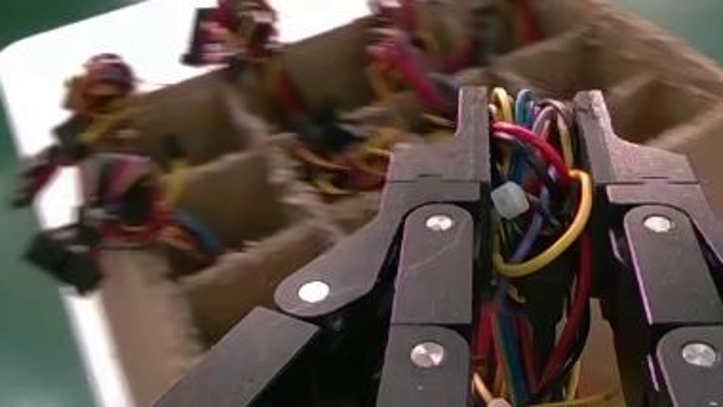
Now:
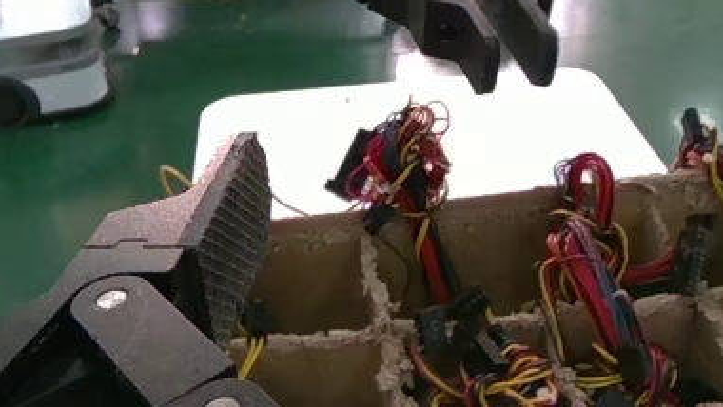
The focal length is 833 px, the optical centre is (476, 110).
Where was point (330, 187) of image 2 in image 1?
[186, 60]
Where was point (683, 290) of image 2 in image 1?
[481, 62]
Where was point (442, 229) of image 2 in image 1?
[288, 66]
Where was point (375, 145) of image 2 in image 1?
[216, 13]
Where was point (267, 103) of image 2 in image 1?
[63, 36]
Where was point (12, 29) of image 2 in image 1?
out of view
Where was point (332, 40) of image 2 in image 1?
out of view
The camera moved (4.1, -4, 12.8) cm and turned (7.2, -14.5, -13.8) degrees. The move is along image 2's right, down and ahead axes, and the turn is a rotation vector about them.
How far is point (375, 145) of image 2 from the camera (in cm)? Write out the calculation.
Same point in image 1: (216, 13)
Lens distortion: small
Without the rotation = (216, 13) rotated by (-7.2, 14.5, 13.8) degrees = (451, 88)
Parallax in x = 451 - 375 = 76 px
Pixels from centre = 451 - 476 = -25 px
Depth = (focal length × move right - pixels from centre × move ahead) / parallax = (833 × 4.1 - (-25) × 12.8) / 76 = (3415.3 - (-320)) / 76 = 3735.3 / 76 = 49.1 cm
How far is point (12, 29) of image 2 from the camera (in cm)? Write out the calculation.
Same point in image 1: out of view, so can't triangulate
Estimated depth ≈ 238.9 cm
